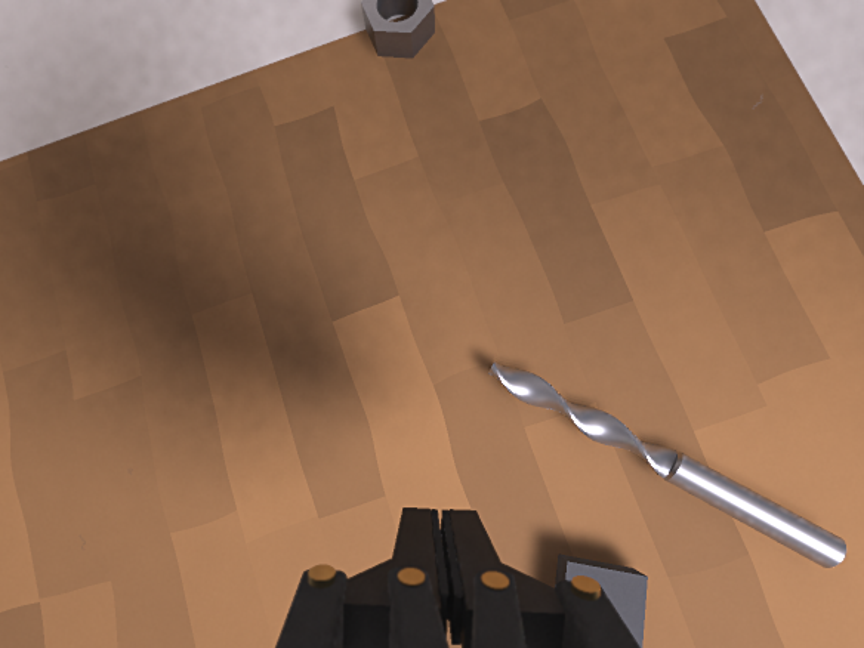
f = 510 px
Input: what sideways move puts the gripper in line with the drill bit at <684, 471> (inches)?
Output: Best guess: 3.2in right.
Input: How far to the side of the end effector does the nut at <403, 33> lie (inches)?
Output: It's 0.4in left.
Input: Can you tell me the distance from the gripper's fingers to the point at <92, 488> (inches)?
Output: Roughly 5.6in.
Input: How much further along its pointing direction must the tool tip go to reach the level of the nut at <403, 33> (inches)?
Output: Roughly 4.4in.
